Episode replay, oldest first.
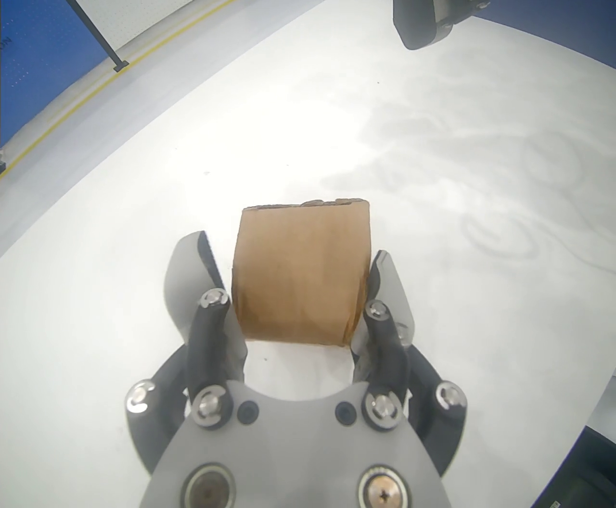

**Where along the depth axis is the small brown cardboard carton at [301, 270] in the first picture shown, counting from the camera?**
Estimated at 11.5cm.

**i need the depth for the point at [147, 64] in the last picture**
It's 202.0cm away.

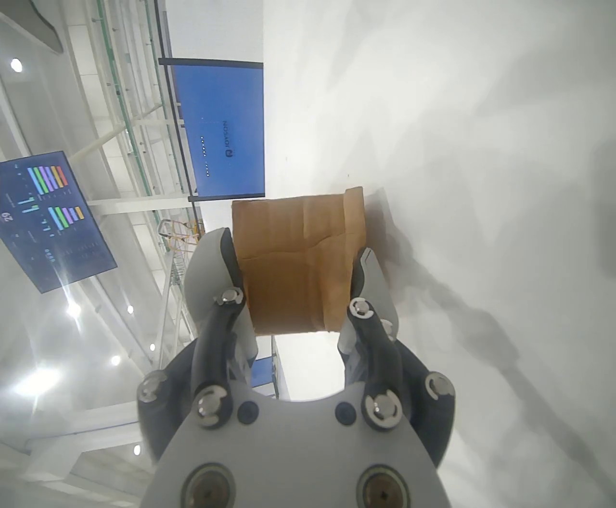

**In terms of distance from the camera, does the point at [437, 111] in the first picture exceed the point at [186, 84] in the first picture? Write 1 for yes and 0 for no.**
0

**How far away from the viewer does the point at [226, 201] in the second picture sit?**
312.4cm or so.

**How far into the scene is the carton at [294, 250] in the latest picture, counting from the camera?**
13.2cm from the camera.

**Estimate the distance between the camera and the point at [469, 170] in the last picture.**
Depth: 8.9cm.

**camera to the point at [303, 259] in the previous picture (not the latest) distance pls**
11.6cm or so.

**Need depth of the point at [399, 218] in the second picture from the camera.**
It's about 13.3cm away.

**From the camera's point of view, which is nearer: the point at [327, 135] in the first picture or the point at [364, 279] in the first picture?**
The point at [364, 279] in the first picture is closer.

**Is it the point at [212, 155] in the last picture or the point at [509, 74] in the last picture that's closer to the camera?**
The point at [509, 74] in the last picture is closer.

